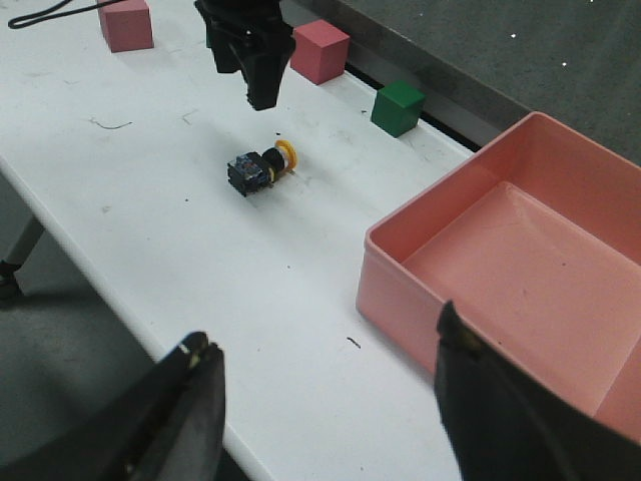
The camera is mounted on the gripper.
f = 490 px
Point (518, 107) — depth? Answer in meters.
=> The camera is 0.591 m from point (518, 107).
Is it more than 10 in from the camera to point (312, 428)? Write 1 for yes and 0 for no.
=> 1
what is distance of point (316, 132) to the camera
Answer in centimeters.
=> 65.4 cm from the camera.
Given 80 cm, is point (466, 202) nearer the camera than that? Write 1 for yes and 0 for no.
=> 1
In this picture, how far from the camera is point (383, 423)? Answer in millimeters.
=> I'd say 405 mm.
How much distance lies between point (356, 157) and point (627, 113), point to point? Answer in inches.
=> Straight line: 13.2 in.
